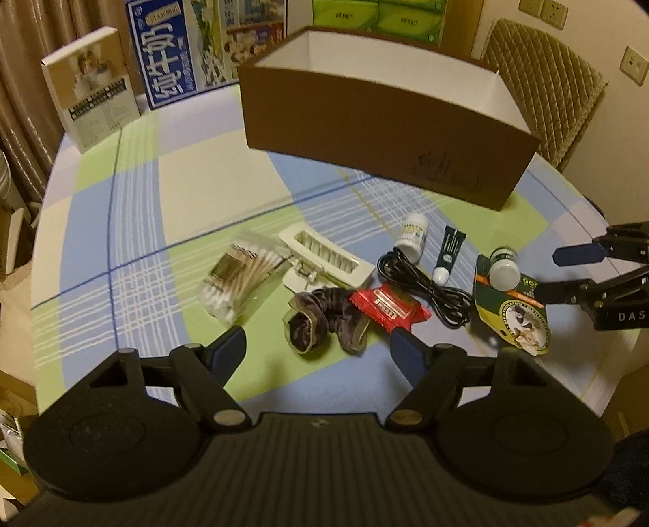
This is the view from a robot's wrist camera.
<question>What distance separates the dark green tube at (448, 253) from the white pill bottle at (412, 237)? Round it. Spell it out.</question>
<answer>four centimetres</answer>
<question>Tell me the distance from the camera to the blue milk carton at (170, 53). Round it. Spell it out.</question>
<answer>thirty-eight centimetres</answer>
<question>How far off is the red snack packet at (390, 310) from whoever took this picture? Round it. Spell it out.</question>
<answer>twenty-one centimetres</answer>
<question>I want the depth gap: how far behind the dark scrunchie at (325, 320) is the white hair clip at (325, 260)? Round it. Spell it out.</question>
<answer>six centimetres</answer>
